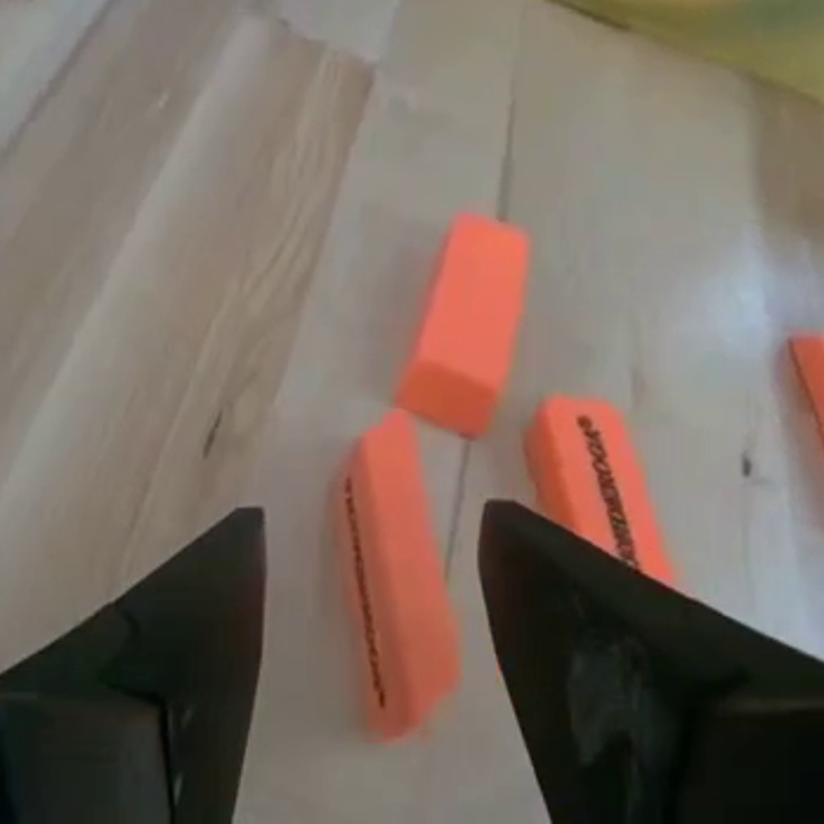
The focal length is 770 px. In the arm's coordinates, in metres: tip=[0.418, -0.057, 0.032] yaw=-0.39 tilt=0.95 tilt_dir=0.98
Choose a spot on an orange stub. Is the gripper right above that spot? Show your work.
Orange stub: pixel (383, 525)
Going straight down, the gripper lands at: (304, 630)
Gap right in the picture ~ 0.010 m
Gap up in the picture ~ 0.015 m
Picture right, in the arm's axes = (cos(yaw), sin(yaw)) = (cos(-0.39), sin(-0.39)) = (0.925, -0.380)
Picture up, in the arm's axes = (-sin(yaw), cos(yaw)) = (0.380, 0.925)
Move = gap right * picture right + gap up * picture up = 0.010 * (0.925, -0.380) + 0.015 * (0.380, 0.925) = (0.015, 0.010) m
New position = tip + move = (0.418, -0.057) + (0.015, 0.010) = (0.433, -0.047) m
Length of the move = sqrt(0.015**2 + 0.010**2) = 0.018 m
Lined up (within 0.02 m)? 0.018 < 0.02, so yes
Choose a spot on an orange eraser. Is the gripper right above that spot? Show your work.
Orange eraser: pixel (466, 341)
Going straight down, the gripper lands at: (304, 630)
Gap right in the picture ~ 0.034 m
Gap up in the picture ~ 0.066 m
Picture right, in the arm's axes = (cos(yaw), sin(yaw)) = (cos(-0.39), sin(-0.39)) = (0.925, -0.380)
Picture up, in the arm's axes = (-sin(yaw), cos(yaw)) = (0.380, 0.925)
Move = gap right * picture right + gap up * picture up = 0.034 * (0.925, -0.380) + 0.066 * (0.380, 0.925) = (0.057, 0.048) m
New position = tip + move = (0.418, -0.057) + (0.057, 0.048) = (0.475, -0.009) m
Length of the move = sqrt(0.057**2 + 0.048**2) = 0.075 m
Lined up (within 0.02 m)? 0.075 >= 0.02, so no
